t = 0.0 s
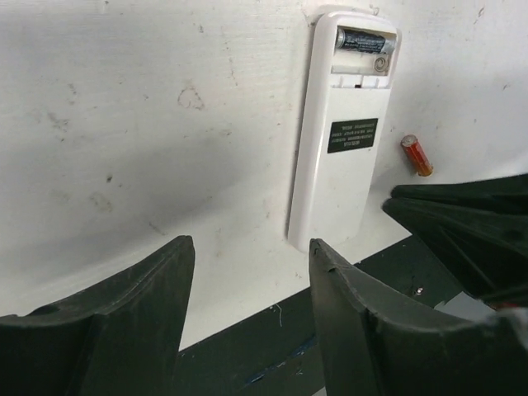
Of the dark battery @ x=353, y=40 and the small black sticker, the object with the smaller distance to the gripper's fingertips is the small black sticker.
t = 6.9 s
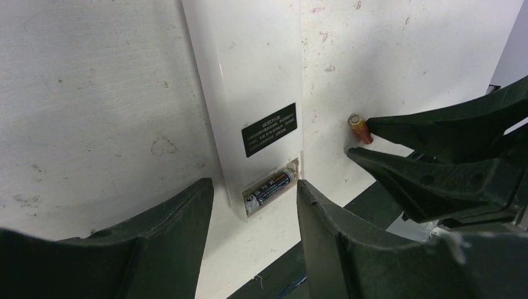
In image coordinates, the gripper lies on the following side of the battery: left.
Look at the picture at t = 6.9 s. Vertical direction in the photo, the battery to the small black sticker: up.
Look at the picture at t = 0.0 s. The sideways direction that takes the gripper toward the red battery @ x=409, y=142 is right.
